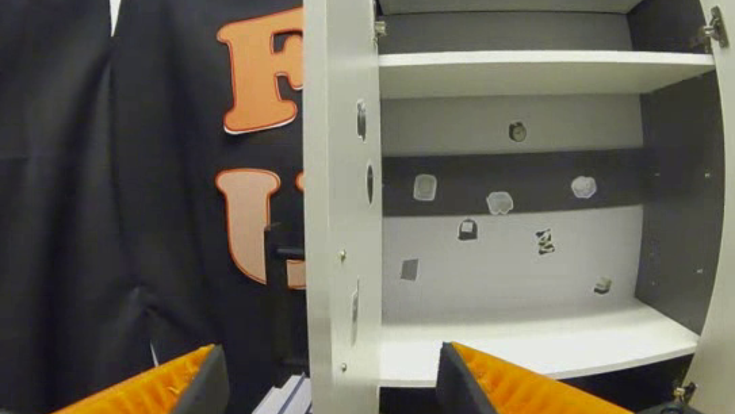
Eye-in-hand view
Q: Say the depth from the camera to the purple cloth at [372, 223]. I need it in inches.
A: I don't see any purple cloth in this image.
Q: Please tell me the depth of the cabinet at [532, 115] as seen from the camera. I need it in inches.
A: Maybe 22.1 in.
